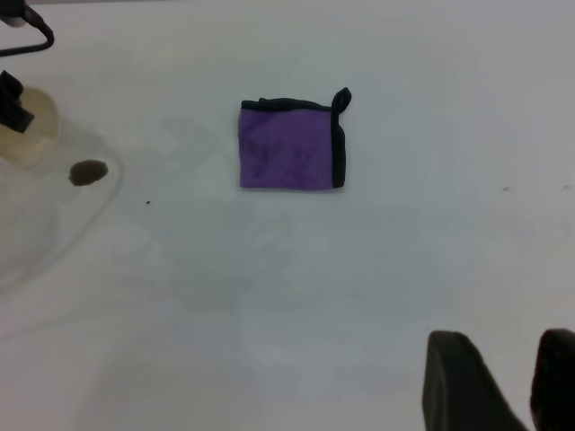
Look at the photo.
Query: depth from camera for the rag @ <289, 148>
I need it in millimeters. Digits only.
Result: 601
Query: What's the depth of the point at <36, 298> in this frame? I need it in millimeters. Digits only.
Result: 530
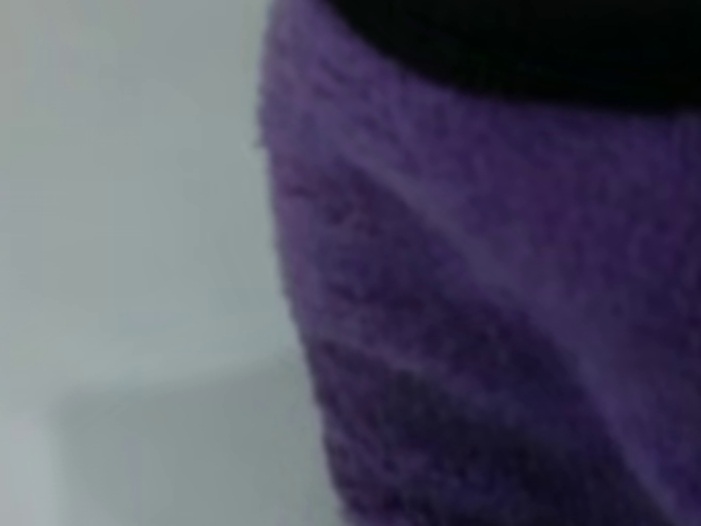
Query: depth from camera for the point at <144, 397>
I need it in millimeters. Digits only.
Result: 122
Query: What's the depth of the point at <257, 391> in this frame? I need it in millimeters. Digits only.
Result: 122
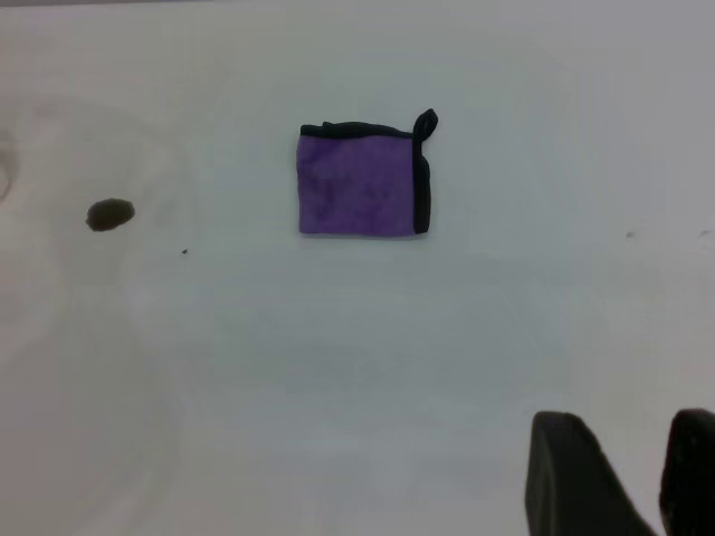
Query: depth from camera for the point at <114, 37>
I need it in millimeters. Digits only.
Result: 719
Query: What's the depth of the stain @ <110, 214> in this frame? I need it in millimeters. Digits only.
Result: 605
